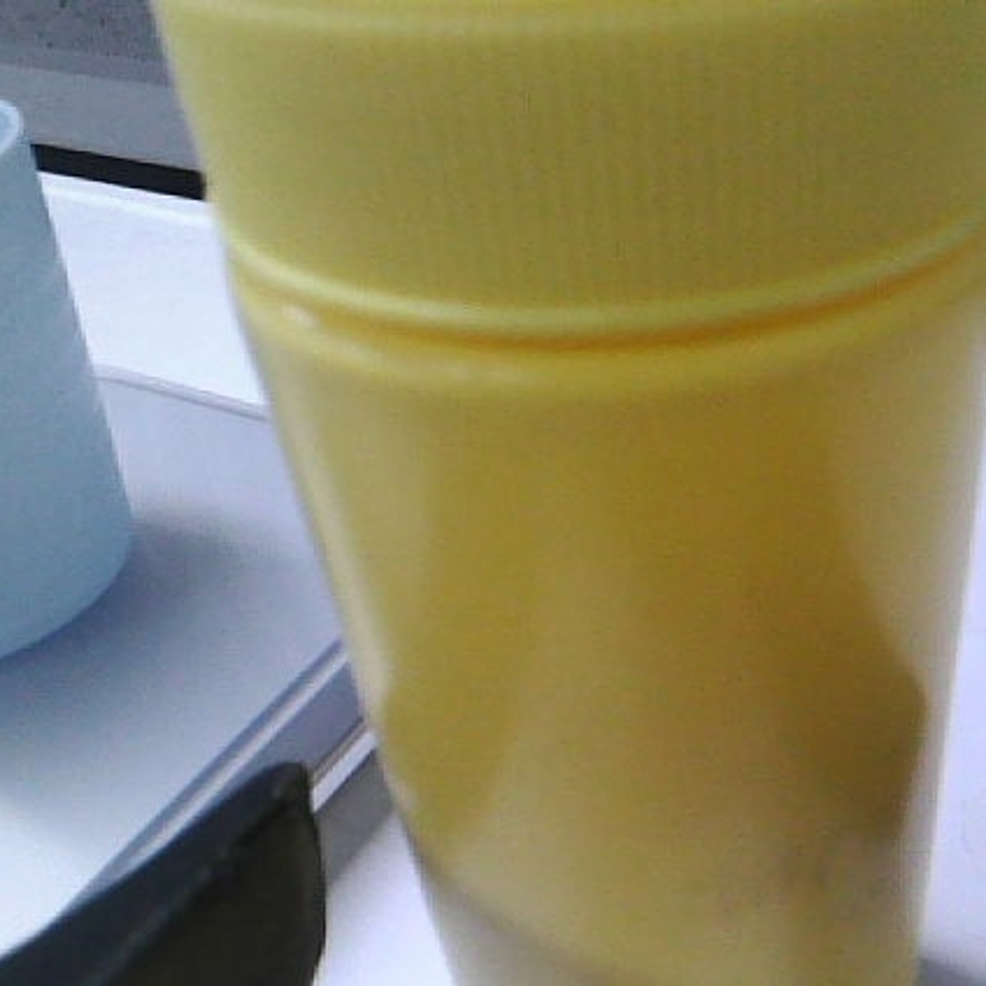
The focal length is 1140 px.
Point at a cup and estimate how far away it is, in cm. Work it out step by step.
Location: (24, 494)
Edge pixels: (26, 145), (26, 645)
Size in pixels = 645 - 145 = 500 px
Actual size ~ 8.5 cm
Distance from the camera = focal length * actual size / size in pixels = 1140 * 8.5 / 500 = 19.4 cm
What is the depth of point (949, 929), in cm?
19.8
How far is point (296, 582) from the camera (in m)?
0.224
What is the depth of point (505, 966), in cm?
11.5
